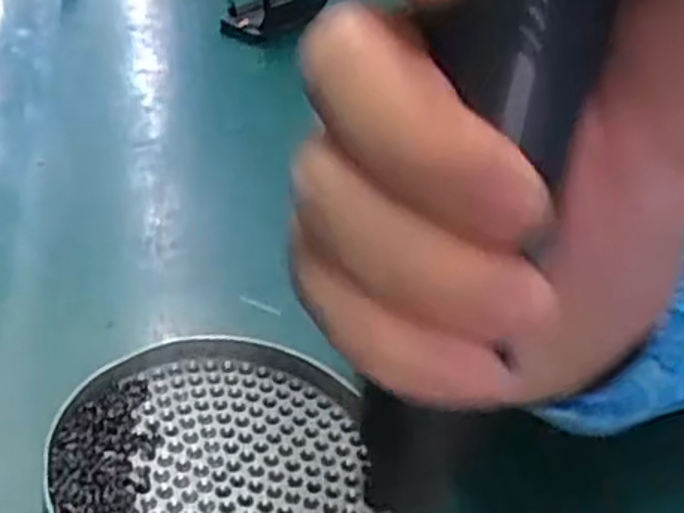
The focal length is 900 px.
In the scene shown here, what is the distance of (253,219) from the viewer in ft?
1.433

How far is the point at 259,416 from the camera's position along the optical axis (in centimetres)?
32.3

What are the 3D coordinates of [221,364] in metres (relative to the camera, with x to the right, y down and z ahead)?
(-0.046, 0.042, 0.341)

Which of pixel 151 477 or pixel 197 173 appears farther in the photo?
pixel 197 173

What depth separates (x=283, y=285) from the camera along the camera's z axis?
0.398 metres

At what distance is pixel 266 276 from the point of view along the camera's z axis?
40.2 cm

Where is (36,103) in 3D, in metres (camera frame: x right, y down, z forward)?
(-0.170, -0.085, 0.490)

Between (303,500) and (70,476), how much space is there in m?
0.077

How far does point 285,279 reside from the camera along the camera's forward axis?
15.67 inches

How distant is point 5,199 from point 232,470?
0.199 metres

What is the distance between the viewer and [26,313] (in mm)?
360

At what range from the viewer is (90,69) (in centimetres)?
53.4

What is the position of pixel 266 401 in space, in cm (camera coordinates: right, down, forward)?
(-2.8, 5.4, 33.0)

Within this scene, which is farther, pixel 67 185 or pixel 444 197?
pixel 67 185

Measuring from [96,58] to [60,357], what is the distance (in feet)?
0.853

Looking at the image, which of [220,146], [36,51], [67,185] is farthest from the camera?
[36,51]

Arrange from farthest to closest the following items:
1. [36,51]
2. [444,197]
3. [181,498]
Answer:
[36,51] > [181,498] > [444,197]

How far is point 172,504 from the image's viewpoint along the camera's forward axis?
0.945ft

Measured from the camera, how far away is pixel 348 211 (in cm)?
17.5

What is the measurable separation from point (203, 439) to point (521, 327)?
16.3cm

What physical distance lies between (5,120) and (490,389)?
1.200 feet

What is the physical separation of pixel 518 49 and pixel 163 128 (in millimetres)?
343

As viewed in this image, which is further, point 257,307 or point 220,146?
point 220,146
